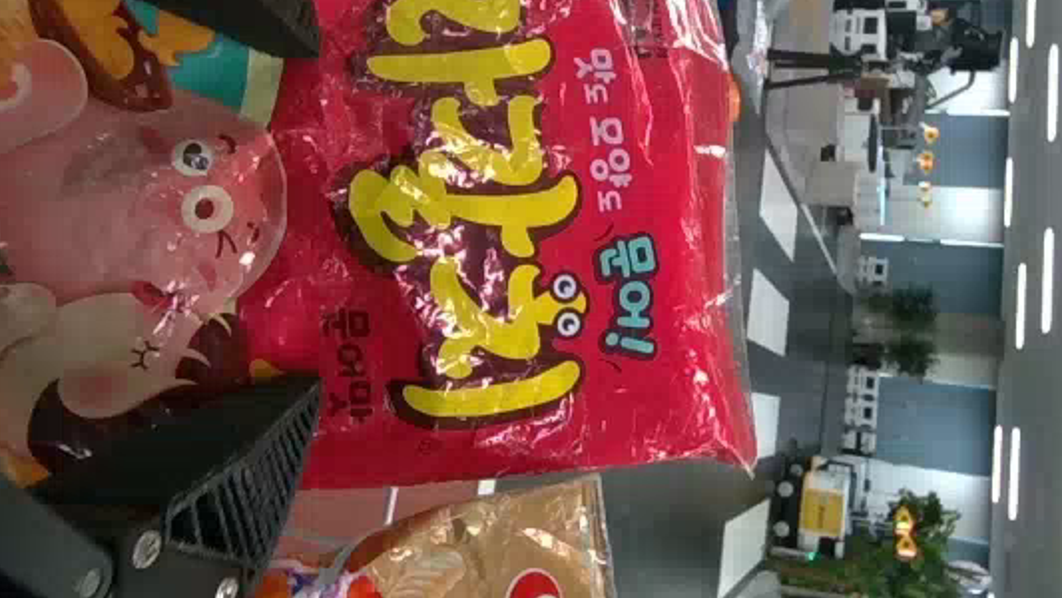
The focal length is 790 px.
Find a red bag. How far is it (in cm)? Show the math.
Location: (501, 266)
Endpoints: (285, 172), (726, 145)
Size in the image = sqrt((726 - 285)^2 + (172 - 145)^2) = 442 px
Real size: about 10.3 cm
Depth = focal length * real size / size in the image = 790 * 10.3 / 442 = 18.4 cm
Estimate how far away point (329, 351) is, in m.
0.169
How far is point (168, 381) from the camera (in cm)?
16.1
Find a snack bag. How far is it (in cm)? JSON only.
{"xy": [479, 597], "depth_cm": 16.9}
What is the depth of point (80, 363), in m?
0.155
